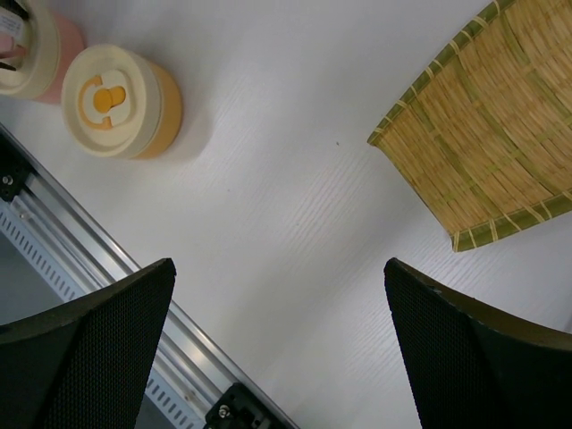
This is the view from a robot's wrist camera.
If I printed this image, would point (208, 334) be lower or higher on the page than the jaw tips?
lower
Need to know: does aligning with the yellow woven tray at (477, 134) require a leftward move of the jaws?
no
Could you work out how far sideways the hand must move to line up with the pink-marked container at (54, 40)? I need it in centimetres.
25.8 to the left
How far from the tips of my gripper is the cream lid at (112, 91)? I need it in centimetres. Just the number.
30.9
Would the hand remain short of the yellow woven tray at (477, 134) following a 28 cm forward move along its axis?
no
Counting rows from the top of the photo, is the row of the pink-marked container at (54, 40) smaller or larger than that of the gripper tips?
smaller
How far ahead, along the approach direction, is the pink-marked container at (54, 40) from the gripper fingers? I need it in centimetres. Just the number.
32.8
